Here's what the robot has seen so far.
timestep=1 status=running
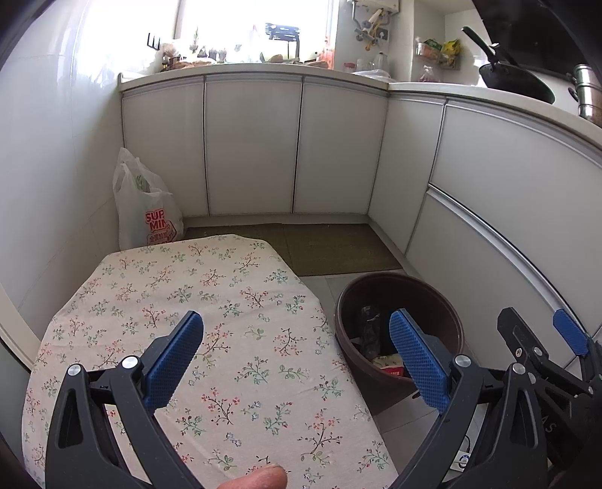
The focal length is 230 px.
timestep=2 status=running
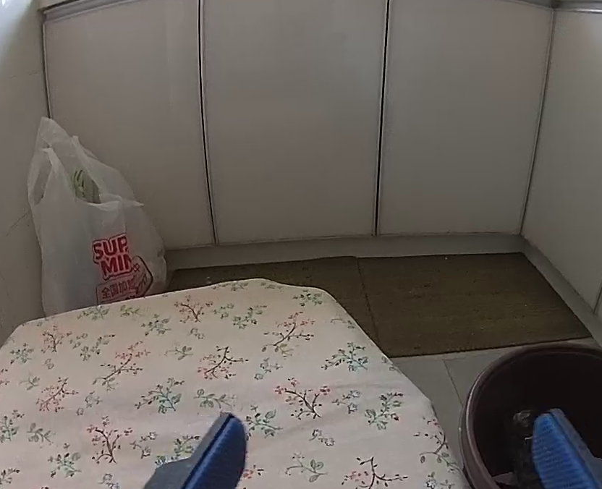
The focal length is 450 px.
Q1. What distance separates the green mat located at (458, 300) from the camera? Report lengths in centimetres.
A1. It's about 100.5 cm away.

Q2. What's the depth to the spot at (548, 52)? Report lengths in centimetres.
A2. 89.9 cm from the camera.

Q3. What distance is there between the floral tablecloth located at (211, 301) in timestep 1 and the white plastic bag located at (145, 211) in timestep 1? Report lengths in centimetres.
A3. About 62.0 cm apart.

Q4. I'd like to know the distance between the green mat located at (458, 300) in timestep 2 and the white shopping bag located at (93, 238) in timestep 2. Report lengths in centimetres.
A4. Around 84.4 cm, point to point.

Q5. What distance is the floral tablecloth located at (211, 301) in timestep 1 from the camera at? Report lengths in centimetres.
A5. Somewhere near 41.5 cm.

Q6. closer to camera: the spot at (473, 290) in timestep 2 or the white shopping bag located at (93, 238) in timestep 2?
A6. The white shopping bag located at (93, 238) in timestep 2 sits closer.

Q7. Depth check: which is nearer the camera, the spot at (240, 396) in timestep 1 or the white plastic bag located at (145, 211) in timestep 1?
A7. The spot at (240, 396) in timestep 1, by the look of it.

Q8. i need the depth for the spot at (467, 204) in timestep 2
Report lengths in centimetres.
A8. It's about 109.5 cm away.

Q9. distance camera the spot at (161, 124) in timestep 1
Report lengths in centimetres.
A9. Roughly 76.5 cm from the viewpoint.

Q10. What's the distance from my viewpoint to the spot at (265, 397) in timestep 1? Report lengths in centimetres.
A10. Around 27.6 cm.

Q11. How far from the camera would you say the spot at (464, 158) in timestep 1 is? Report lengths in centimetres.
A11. Depth: 52.9 cm.

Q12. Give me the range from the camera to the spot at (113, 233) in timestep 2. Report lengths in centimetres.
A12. It's 90.5 cm away.

